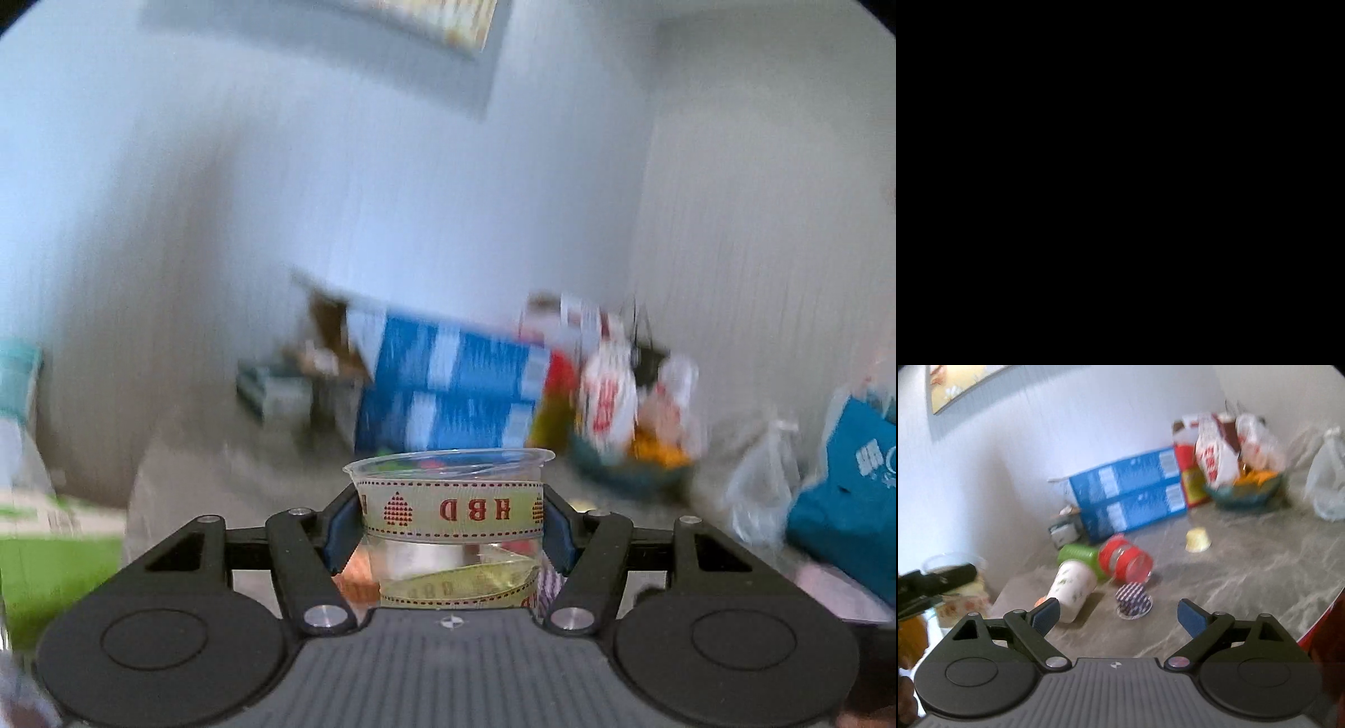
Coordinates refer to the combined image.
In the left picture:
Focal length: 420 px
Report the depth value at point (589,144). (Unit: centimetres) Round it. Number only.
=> 94
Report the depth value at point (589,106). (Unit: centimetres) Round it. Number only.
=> 90
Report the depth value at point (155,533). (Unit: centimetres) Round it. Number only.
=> 27
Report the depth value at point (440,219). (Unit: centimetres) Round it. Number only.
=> 80
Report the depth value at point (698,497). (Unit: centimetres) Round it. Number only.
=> 58
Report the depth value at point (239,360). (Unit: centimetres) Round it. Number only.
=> 67
